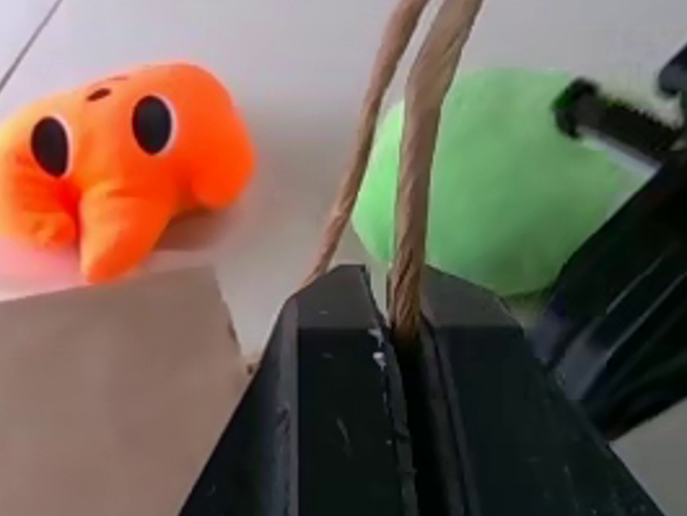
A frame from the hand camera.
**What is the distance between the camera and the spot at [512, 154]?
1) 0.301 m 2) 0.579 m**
1

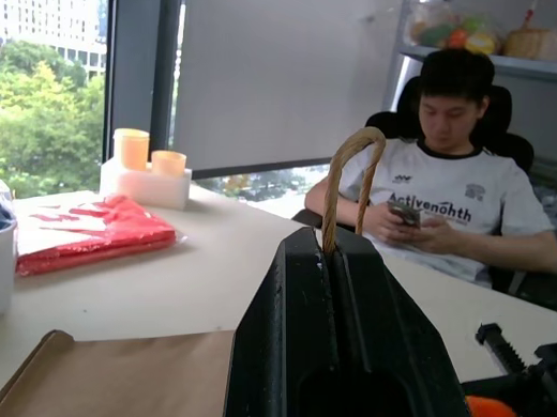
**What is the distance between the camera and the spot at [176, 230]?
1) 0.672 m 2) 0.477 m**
1

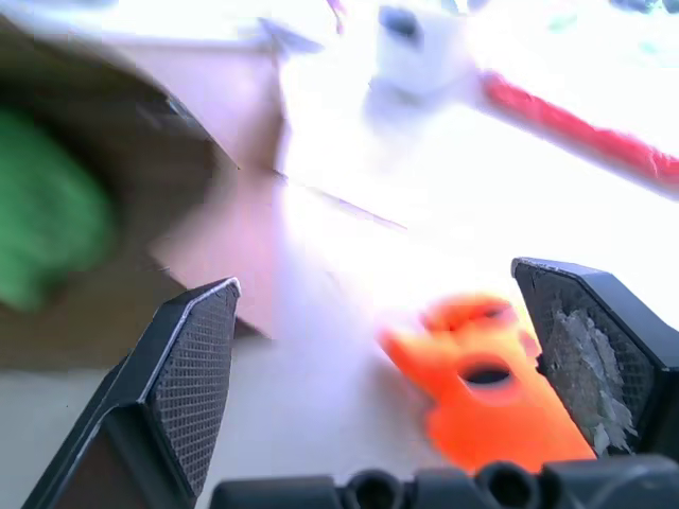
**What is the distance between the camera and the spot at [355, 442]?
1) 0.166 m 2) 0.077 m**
1

